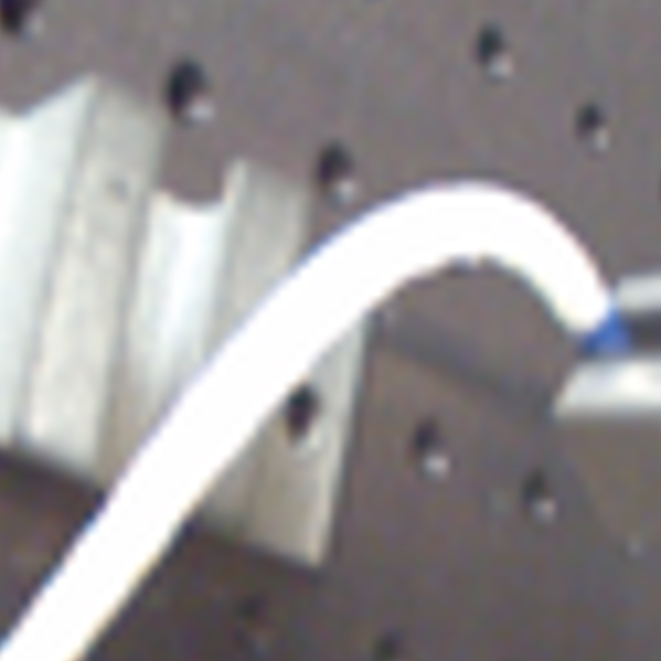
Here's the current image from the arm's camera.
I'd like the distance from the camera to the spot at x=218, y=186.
5.8 in
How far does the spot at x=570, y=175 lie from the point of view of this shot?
7.3 in
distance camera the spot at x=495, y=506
6.8 in
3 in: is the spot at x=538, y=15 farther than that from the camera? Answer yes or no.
yes
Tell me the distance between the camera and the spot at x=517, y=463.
7.0 in
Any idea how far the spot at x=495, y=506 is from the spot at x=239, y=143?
2.4 in
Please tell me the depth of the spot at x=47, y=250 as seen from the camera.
4.2 in
